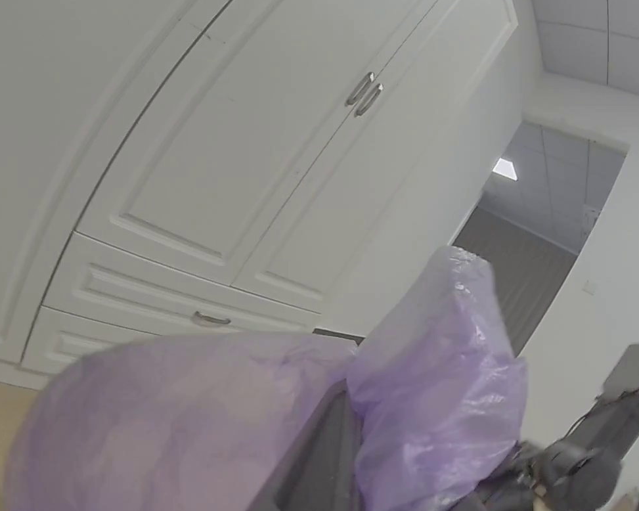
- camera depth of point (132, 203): 0.626 m
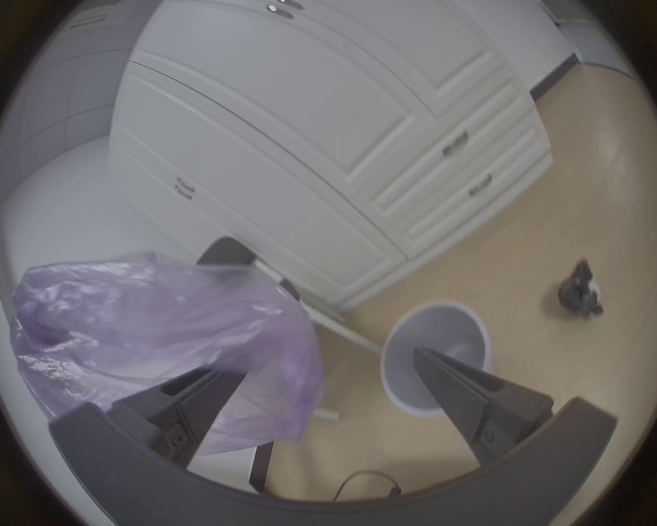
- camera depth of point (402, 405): 0.254 m
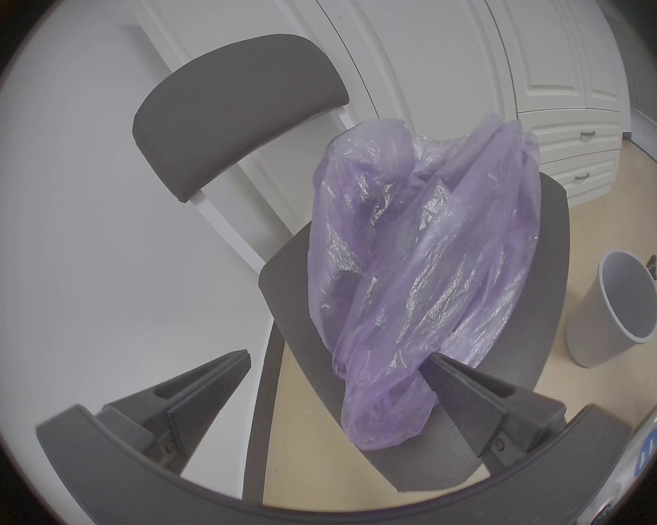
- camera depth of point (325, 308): 0.125 m
